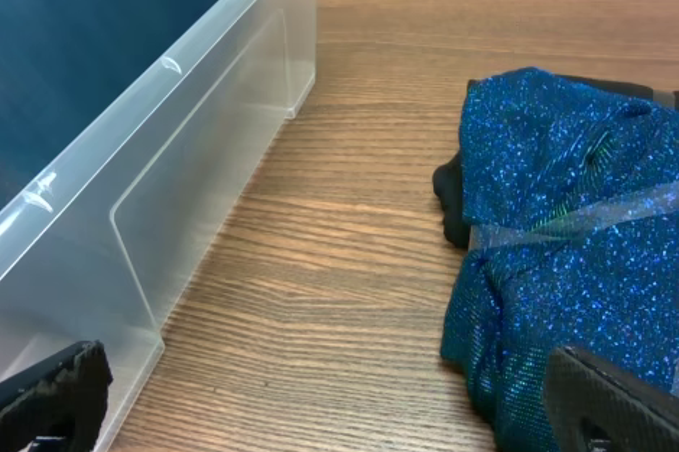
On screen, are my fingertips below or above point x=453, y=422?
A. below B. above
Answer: B. above
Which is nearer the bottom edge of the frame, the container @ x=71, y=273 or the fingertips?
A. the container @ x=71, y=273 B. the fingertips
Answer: B. the fingertips
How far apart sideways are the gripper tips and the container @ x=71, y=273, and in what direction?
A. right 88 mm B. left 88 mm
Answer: B. left 88 mm
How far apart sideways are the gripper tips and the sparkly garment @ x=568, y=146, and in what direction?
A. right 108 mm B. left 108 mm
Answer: A. right 108 mm
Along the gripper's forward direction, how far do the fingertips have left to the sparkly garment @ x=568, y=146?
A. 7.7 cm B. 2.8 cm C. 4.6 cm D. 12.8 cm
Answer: D. 12.8 cm
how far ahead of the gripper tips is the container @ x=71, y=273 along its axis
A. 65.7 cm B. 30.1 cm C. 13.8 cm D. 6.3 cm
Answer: D. 6.3 cm
